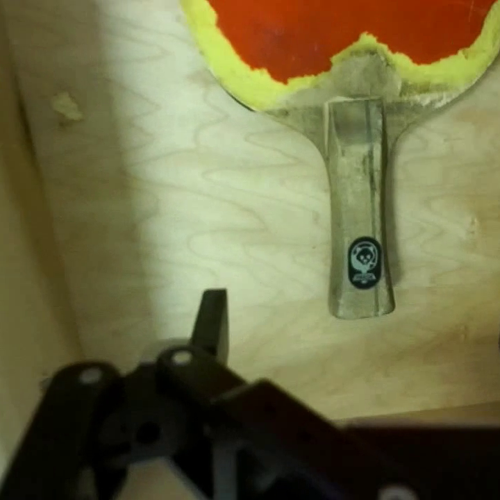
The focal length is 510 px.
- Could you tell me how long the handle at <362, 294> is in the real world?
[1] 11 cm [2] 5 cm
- 1
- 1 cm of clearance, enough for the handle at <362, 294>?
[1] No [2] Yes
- 1
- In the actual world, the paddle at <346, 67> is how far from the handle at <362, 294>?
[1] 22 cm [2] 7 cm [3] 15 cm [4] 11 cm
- 4
